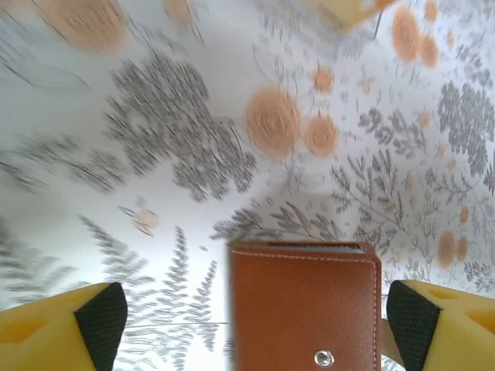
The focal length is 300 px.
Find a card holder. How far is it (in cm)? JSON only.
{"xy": [306, 297], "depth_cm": 14.6}
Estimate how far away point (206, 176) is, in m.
0.158
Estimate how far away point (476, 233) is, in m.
0.363
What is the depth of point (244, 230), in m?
0.172
